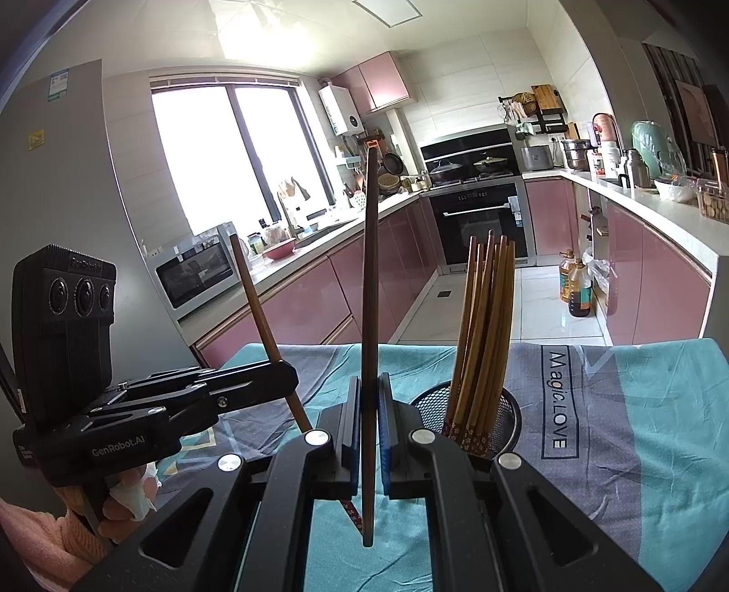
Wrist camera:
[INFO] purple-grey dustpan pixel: not in view
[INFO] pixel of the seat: not in frame
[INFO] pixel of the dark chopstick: (370, 319)
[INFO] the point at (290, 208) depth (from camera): 173.9 cm
